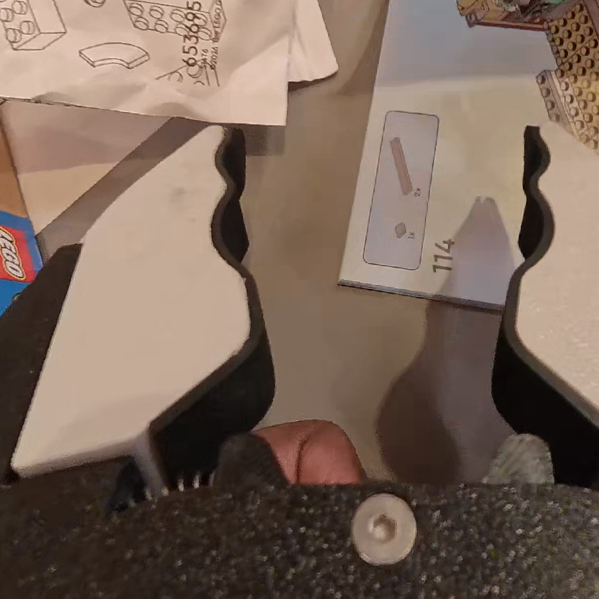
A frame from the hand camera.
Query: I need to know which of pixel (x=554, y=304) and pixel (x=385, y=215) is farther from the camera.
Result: pixel (x=385, y=215)
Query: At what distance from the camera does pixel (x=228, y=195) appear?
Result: 0.10 metres
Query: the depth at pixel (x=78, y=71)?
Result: 0.16 metres
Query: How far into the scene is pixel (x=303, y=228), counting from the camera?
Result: 0.18 metres
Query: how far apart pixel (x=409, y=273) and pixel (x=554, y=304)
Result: 0.10 metres
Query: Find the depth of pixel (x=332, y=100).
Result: 0.18 metres
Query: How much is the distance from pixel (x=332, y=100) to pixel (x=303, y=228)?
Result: 0.05 metres
